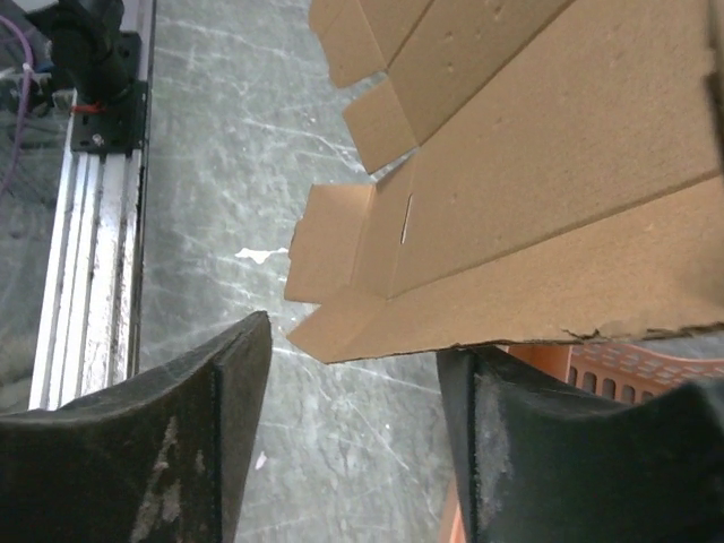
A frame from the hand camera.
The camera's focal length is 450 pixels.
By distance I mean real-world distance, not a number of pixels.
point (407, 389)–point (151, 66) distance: 54.9 cm
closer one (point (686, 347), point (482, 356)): point (482, 356)
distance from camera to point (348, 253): 27.9 cm
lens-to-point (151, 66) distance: 60.7 cm
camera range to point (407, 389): 48.2 cm
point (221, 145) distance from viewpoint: 57.2 cm
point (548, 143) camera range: 14.5 cm
